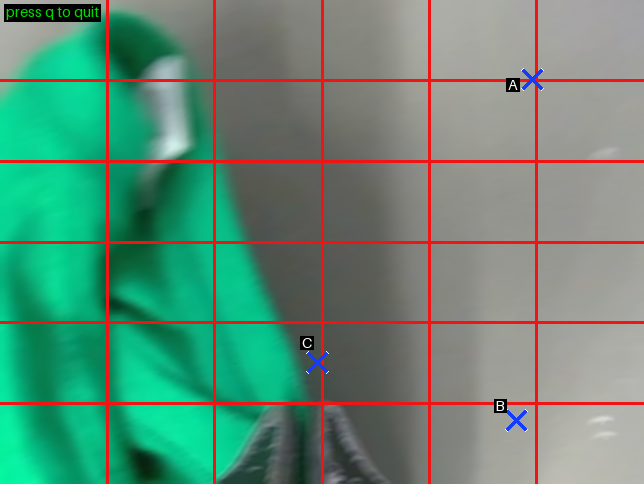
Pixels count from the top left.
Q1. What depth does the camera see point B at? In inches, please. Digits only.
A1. 10.0

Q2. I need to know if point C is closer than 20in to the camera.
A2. Yes.

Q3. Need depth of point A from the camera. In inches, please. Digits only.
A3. 9.5

